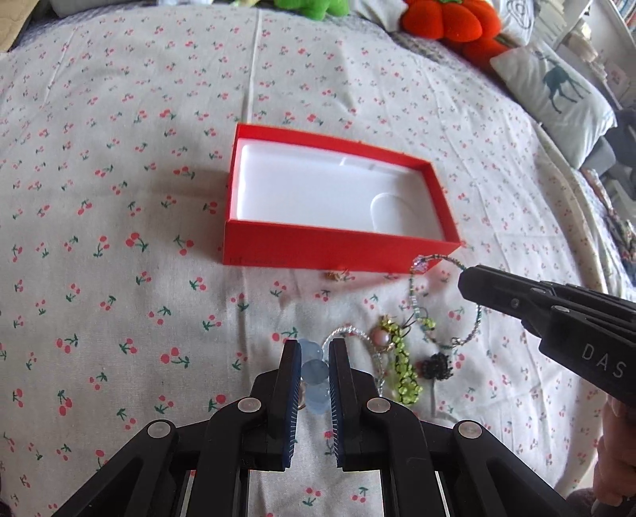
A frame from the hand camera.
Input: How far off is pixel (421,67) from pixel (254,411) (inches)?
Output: It's about 23.2 in.
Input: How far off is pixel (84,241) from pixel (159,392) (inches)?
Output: It's about 5.0 in.
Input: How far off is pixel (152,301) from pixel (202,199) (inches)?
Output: It's about 3.7 in.
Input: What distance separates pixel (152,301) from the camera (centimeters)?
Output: That's 17.4 cm.
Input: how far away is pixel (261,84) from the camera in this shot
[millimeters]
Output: That's 308 mm.
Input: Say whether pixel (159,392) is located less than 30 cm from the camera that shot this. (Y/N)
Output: Y
